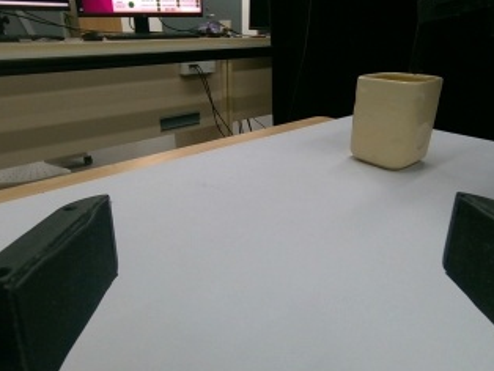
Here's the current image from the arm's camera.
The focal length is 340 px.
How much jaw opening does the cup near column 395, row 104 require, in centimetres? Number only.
9.5

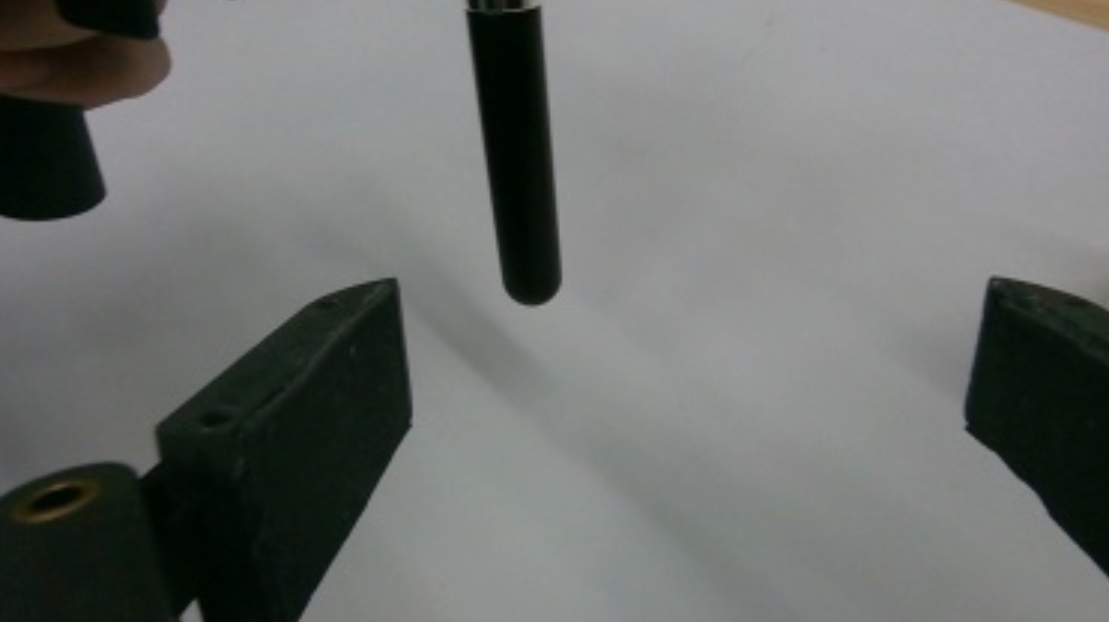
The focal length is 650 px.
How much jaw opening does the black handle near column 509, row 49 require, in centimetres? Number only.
1.4

